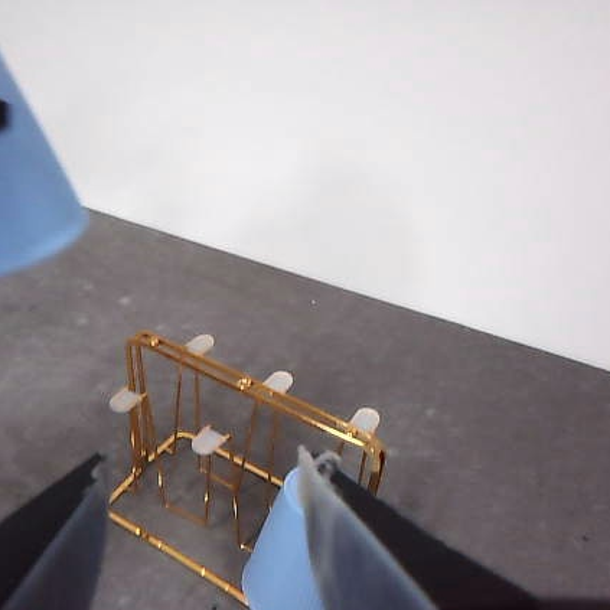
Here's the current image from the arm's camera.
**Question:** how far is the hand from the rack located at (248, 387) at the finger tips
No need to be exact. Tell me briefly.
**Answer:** 36 cm away.

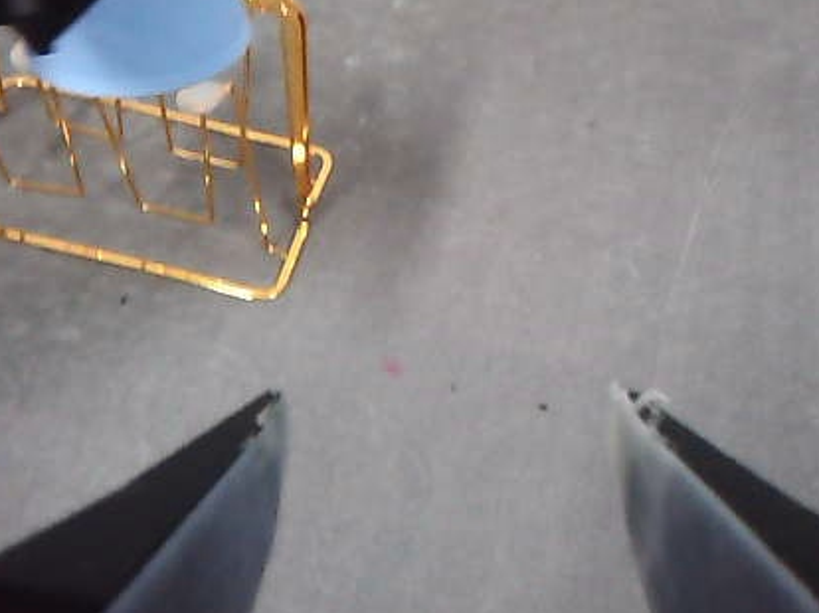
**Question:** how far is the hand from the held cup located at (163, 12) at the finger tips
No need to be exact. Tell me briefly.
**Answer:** 25 cm away.

